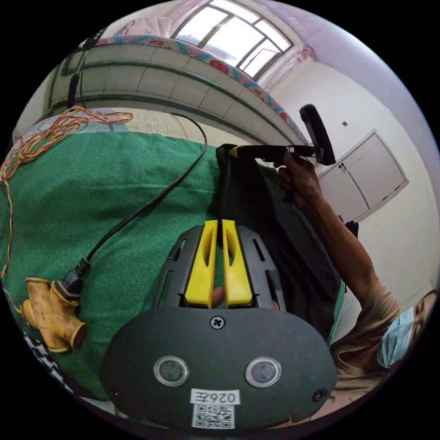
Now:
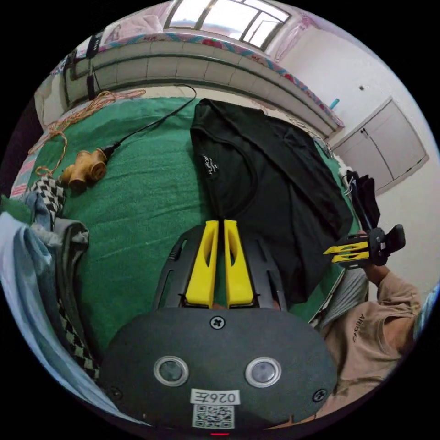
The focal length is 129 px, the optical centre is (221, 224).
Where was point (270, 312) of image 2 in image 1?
on the gripper
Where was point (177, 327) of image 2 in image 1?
on the gripper
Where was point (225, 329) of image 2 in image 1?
on the gripper
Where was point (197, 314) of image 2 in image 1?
on the gripper
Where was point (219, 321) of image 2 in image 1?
on the gripper
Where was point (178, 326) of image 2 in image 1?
on the gripper
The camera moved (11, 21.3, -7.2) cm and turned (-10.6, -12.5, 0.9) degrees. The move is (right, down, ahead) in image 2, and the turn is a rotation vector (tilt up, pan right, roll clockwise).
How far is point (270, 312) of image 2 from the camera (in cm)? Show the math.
In image 1: it moves with the camera, so can't triangulate
Depth: about 4.9 cm
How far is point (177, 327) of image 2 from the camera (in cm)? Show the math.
In image 1: it moves with the camera, so can't triangulate
Depth: about 4.3 cm
